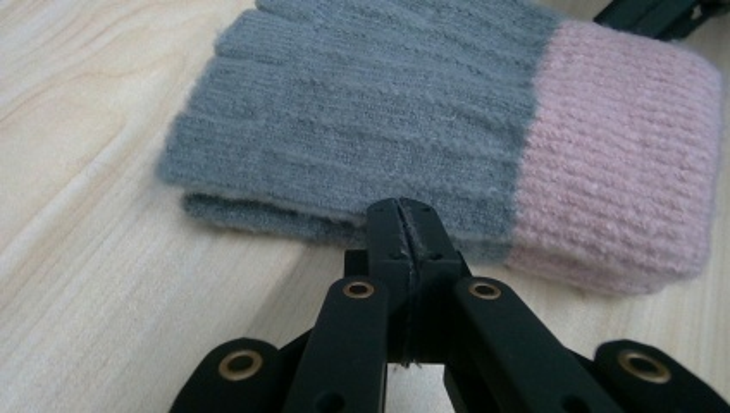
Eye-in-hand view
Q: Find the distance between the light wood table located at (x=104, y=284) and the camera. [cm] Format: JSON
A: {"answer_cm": 10.3}
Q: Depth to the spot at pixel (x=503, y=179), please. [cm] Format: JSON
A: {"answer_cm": 10.8}
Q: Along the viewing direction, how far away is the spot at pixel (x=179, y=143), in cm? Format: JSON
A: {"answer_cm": 11.4}
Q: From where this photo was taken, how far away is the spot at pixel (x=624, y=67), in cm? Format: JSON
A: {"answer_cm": 11.3}
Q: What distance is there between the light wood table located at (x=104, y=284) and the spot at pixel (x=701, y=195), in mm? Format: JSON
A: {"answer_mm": 163}
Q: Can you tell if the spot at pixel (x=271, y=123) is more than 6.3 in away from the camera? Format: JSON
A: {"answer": false}
